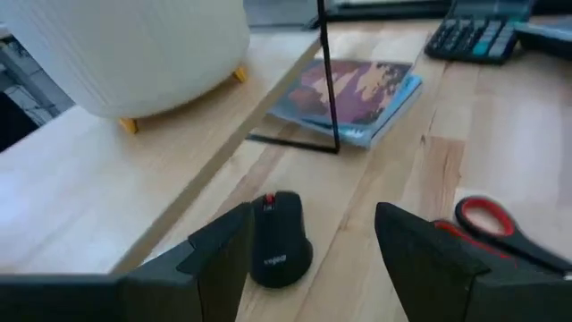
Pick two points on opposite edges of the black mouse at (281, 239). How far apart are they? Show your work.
Actual size ≈ 9.4 cm
Opposite edges: (280, 287), (283, 191)
Size in the image = √((283 − 280)² + (287 − 191)²) = 96 px
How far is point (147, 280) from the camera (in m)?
0.042
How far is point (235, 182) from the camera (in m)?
0.363
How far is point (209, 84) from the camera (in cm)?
19.3
